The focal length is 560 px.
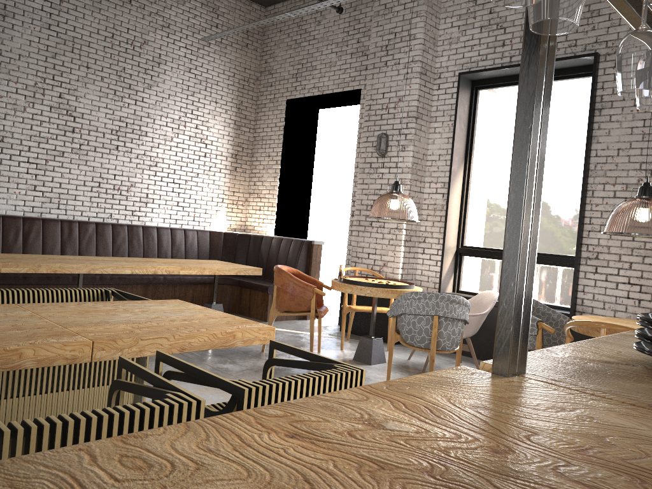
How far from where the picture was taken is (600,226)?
564 centimetres

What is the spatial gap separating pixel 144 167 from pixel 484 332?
17.2 feet

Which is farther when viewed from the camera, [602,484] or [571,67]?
[571,67]

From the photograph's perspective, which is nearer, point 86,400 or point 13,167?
point 86,400

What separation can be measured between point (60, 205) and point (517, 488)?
7.78 meters

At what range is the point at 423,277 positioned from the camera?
7050mm

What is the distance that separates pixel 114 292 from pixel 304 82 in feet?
18.3

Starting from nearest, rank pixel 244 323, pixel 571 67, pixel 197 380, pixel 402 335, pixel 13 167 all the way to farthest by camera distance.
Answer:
pixel 197 380 → pixel 244 323 → pixel 402 335 → pixel 571 67 → pixel 13 167

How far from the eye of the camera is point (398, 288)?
5468 mm

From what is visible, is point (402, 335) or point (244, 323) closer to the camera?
point (244, 323)

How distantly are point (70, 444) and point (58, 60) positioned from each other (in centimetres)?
697

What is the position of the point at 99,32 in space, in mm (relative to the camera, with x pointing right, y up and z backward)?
(-3072, 2718, -7641)

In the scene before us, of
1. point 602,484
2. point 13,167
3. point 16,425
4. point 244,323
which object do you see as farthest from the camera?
point 13,167

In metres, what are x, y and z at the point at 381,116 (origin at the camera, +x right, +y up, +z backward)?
(0.72, 1.50, -7.25)

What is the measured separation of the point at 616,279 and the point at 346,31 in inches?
199

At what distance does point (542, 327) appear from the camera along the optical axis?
444cm

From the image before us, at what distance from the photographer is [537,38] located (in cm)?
115

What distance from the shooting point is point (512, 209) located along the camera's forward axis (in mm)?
1166

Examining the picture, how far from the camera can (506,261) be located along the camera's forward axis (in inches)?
46.0

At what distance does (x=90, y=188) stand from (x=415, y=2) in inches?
194

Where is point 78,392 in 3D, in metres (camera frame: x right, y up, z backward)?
(-1.54, -0.99, -3.51)

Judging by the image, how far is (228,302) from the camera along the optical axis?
26.7ft

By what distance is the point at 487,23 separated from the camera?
6656 millimetres
